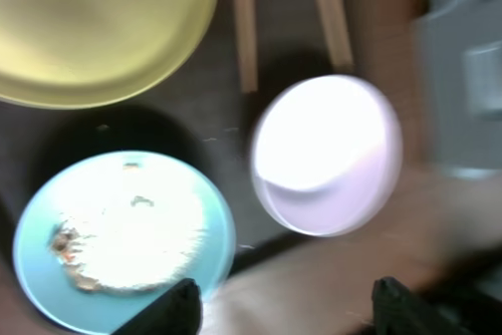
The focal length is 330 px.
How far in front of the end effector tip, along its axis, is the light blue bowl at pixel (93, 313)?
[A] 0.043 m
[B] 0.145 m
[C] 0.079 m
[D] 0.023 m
C
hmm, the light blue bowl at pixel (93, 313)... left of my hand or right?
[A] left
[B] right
A
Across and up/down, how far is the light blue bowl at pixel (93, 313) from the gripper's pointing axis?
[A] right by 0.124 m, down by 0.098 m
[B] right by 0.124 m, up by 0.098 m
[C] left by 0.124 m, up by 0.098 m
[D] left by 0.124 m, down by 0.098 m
D
